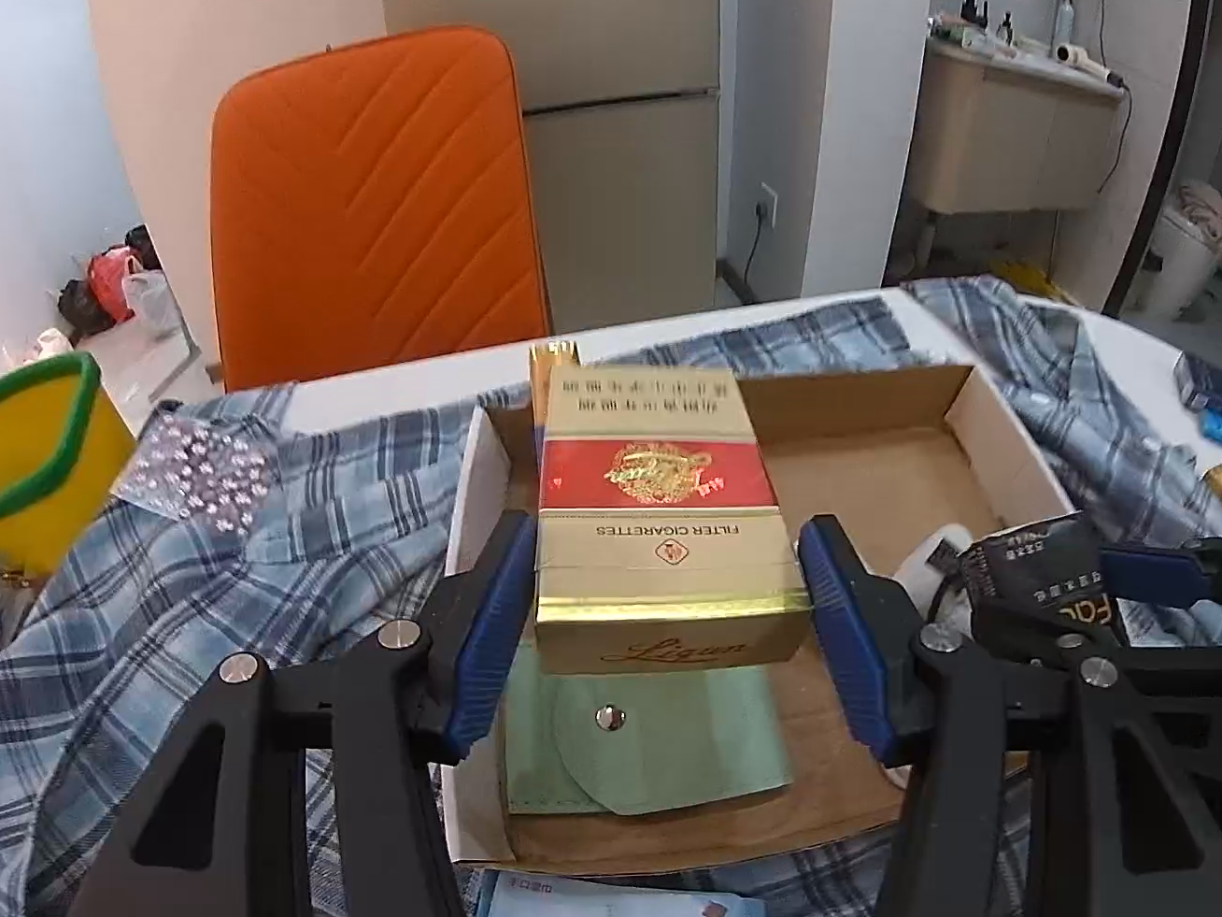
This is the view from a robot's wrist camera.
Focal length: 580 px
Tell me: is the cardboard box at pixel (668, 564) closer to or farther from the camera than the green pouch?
Closer
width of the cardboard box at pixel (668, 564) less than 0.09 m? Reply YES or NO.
YES
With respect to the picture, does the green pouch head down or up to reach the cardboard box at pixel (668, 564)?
Up
